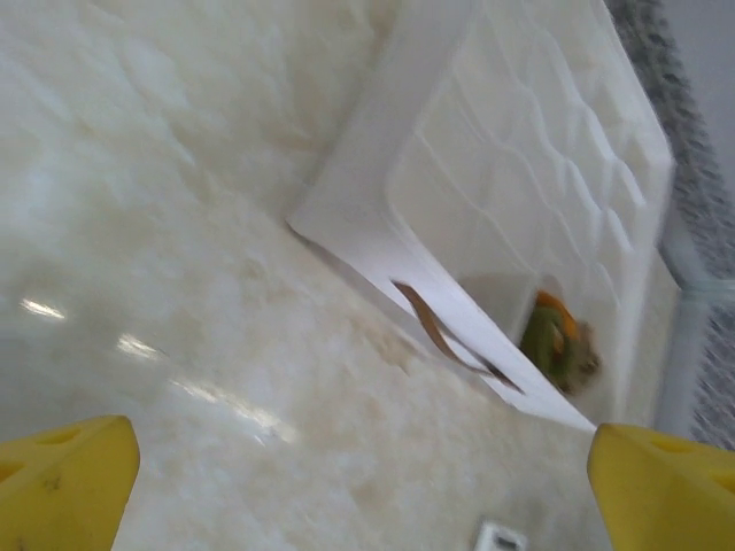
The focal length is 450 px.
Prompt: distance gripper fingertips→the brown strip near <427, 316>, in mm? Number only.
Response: 234

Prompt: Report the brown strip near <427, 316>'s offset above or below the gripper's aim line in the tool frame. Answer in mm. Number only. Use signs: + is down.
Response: 93

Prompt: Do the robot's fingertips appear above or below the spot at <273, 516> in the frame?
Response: above

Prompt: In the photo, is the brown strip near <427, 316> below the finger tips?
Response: no

